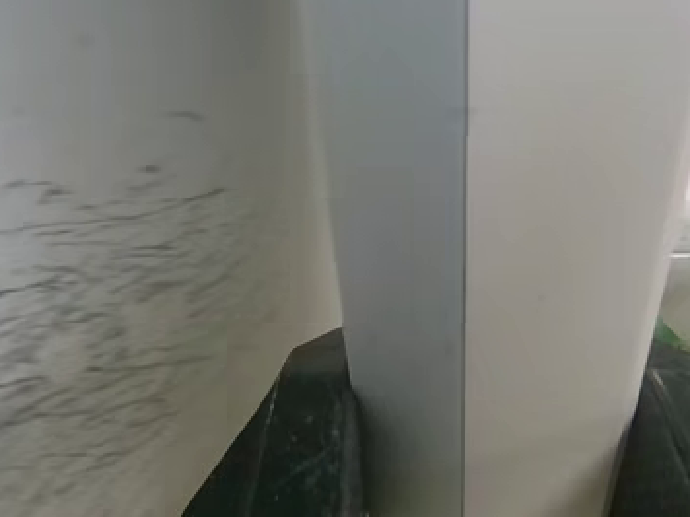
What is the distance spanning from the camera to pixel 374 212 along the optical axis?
6.2 cm

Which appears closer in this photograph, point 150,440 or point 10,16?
point 10,16

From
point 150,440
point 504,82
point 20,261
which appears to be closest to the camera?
point 504,82

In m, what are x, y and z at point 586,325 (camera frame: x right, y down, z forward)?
(0.020, 0.006, 0.064)

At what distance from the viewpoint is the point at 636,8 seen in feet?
0.173

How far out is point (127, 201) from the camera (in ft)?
0.277

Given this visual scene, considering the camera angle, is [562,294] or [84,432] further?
[84,432]

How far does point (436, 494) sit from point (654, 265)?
0.032m

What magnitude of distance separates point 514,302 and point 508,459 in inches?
0.71

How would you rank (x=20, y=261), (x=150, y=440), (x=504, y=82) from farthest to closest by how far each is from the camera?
(x=150, y=440) → (x=20, y=261) → (x=504, y=82)

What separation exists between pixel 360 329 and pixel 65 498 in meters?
0.051

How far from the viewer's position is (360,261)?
6.5 centimetres

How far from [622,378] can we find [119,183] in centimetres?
5.4

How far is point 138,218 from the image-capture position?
8.7 centimetres

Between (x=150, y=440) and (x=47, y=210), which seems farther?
(x=150, y=440)

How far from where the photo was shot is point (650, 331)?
65mm

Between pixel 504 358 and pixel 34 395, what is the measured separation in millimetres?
52

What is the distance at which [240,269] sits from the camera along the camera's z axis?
108mm

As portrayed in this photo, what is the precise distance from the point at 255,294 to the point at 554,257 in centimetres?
6.1

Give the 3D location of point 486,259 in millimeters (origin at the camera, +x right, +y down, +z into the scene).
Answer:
(11, 0, 61)

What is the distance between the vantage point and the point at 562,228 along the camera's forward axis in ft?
0.196

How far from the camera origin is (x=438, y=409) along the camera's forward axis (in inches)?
2.75

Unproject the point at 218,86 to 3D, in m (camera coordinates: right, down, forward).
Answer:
(-0.014, -0.020, 0.090)
